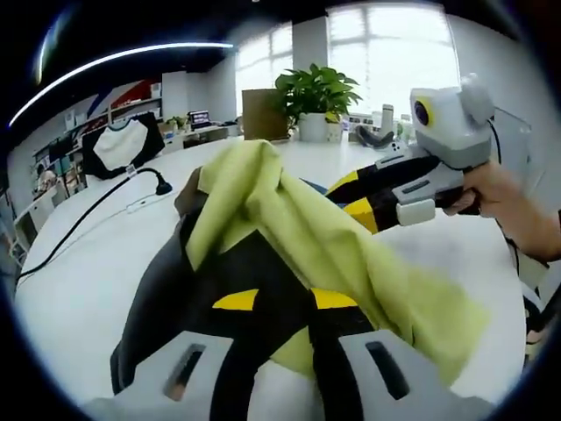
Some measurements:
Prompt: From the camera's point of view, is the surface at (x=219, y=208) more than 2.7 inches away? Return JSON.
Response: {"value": true}

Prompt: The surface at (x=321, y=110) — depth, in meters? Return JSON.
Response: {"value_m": 0.693}

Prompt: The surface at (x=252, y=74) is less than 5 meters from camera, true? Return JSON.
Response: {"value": true}

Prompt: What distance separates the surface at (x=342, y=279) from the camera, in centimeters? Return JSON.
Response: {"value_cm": 10.0}

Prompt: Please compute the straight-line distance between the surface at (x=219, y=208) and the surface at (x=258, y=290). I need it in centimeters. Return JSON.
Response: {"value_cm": 7.6}

